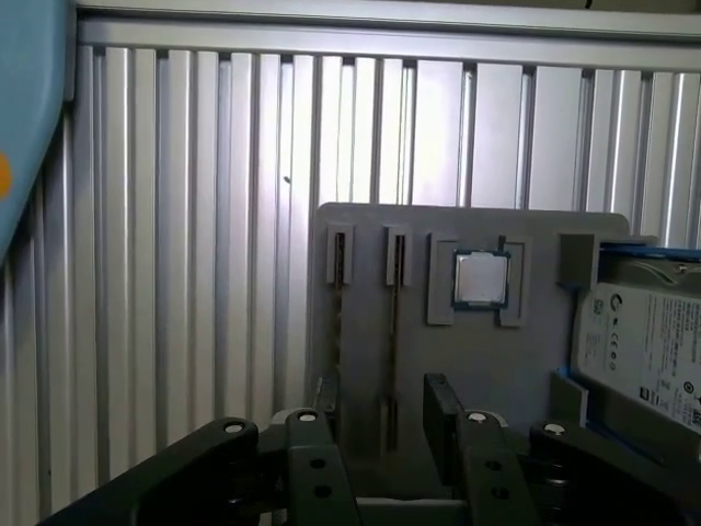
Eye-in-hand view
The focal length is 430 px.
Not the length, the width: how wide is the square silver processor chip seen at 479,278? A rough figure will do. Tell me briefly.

Probably around 3cm.

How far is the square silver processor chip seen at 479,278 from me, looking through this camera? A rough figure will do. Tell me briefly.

27cm from the camera.

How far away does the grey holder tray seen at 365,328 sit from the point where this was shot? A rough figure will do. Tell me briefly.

28cm, roughly.

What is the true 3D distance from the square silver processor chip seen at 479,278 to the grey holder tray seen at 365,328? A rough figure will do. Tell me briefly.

Roughly 8cm in a straight line.

